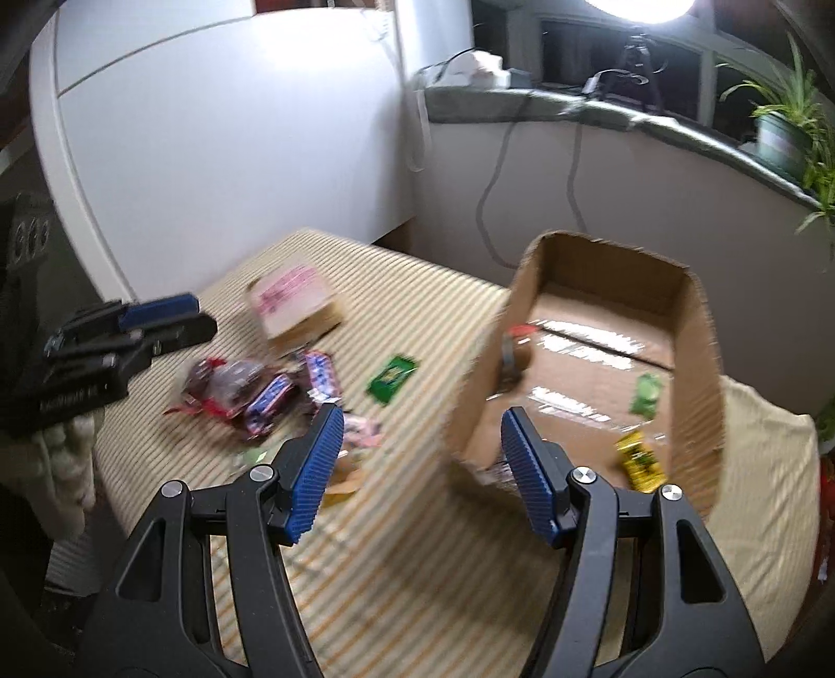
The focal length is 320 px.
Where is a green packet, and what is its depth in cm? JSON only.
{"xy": [398, 370], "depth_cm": 26.6}
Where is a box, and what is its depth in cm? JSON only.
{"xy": [627, 312], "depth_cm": 28.4}
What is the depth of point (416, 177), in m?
0.68
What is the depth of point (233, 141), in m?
0.36
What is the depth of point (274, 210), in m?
0.47
